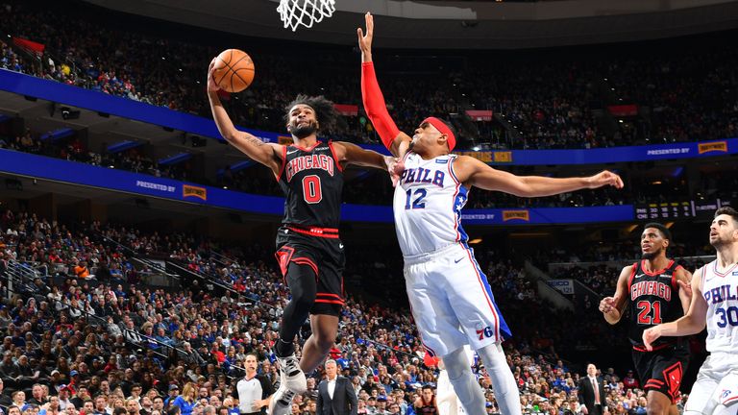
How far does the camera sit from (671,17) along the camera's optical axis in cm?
4059

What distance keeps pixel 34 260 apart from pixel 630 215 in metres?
26.2

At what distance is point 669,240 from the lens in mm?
8742

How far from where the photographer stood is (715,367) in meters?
6.80

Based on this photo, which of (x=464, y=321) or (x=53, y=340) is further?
(x=53, y=340)

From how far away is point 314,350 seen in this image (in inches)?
293

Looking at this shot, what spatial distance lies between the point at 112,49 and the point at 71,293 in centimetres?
1696

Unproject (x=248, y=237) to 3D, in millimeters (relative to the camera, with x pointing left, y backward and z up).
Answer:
(5694, -38688, -1429)

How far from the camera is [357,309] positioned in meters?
28.4

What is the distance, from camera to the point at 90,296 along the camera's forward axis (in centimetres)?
1984

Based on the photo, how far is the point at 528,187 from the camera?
6395mm

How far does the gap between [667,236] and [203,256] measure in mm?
23986

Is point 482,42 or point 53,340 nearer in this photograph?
point 53,340

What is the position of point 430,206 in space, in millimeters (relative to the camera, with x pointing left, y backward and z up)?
(-492, -6508, 11)

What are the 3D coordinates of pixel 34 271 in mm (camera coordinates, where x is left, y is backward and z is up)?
(8366, -20469, -1596)

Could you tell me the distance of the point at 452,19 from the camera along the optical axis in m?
39.9

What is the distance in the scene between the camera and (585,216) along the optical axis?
37688 millimetres

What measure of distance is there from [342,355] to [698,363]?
1784 centimetres

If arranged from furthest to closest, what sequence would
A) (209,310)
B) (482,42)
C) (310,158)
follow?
(482,42)
(209,310)
(310,158)

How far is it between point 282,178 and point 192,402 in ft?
29.1

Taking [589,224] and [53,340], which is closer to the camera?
[53,340]

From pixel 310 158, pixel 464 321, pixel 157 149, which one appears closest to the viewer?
pixel 464 321

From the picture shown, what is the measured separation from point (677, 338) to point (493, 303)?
324 centimetres
